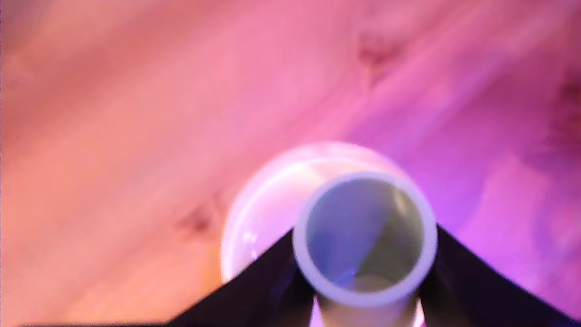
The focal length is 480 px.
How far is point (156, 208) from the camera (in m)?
0.267
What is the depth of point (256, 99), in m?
0.294
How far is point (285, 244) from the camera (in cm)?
10.9
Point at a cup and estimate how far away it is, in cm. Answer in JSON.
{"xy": [365, 233], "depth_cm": 12.3}
